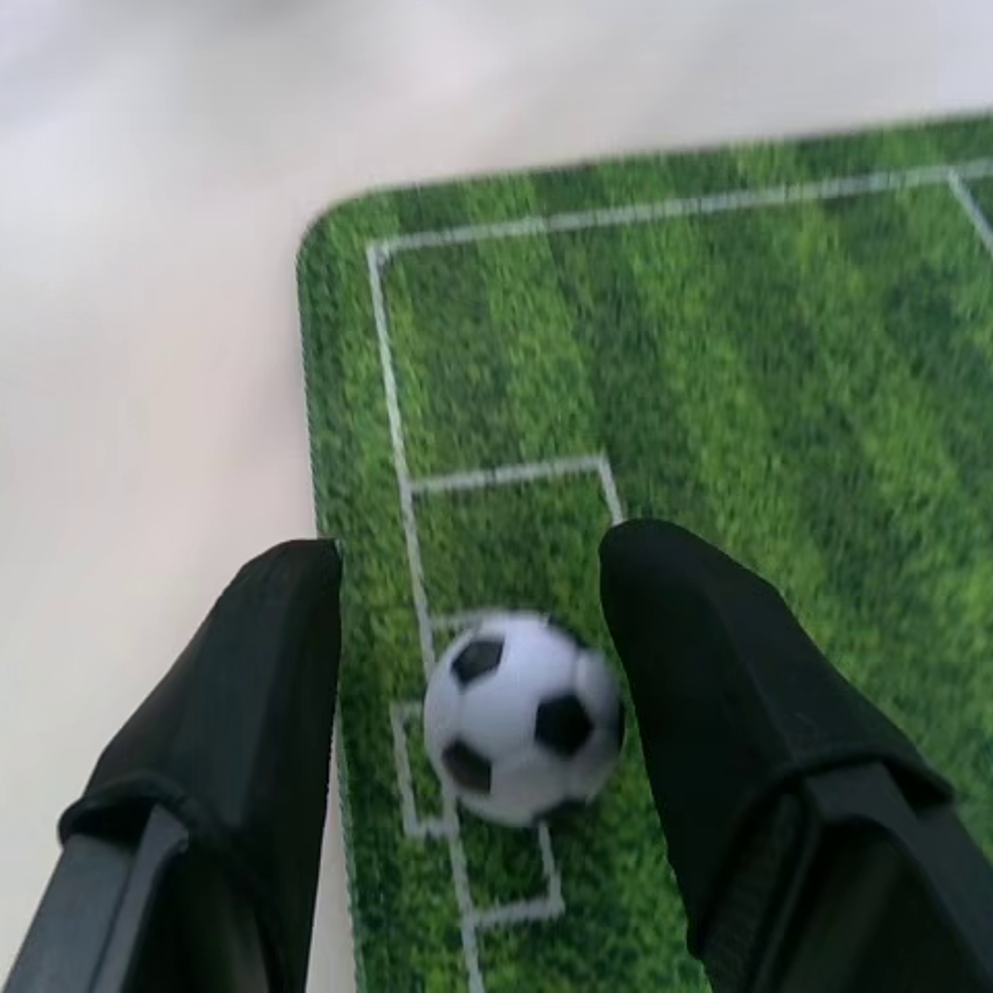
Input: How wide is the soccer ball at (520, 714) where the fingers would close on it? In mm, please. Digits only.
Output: 24
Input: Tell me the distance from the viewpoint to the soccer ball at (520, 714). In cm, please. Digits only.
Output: 8.8
